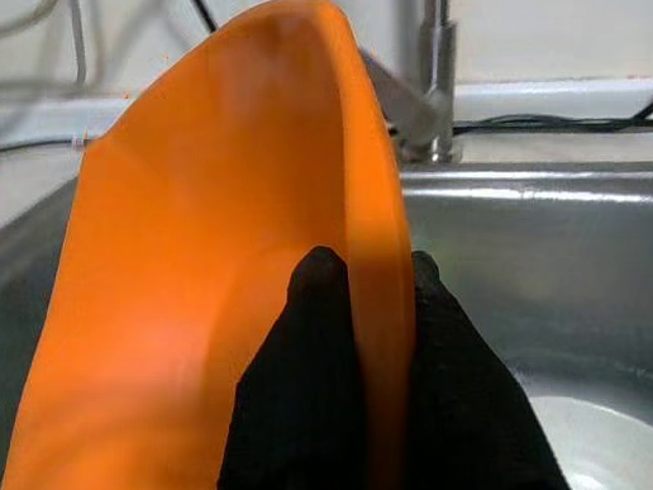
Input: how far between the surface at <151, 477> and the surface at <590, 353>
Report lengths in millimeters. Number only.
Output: 298
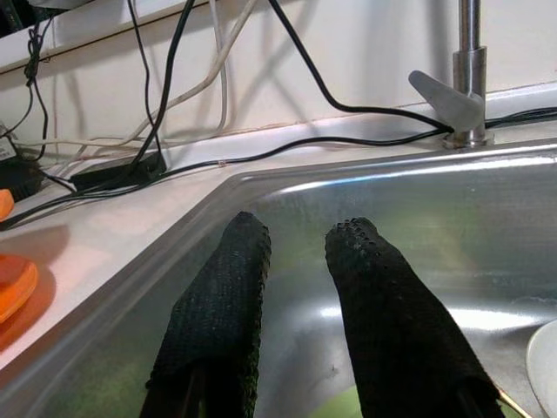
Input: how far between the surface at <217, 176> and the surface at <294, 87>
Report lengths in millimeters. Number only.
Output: 153
